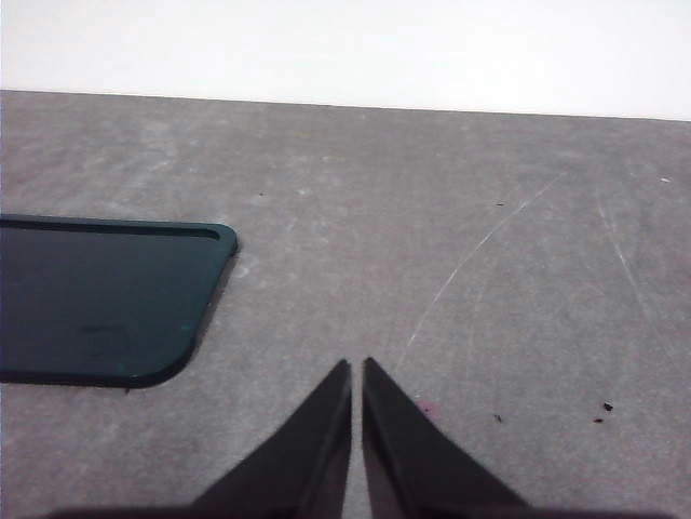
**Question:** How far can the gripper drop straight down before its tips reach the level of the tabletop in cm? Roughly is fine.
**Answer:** I'd estimate 11 cm.

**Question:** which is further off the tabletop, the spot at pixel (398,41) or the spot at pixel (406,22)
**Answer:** It's the spot at pixel (406,22).

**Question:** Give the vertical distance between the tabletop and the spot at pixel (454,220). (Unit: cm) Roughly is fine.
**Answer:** It's 0 cm up.

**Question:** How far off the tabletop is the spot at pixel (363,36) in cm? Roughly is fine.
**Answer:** It's 9 cm up.

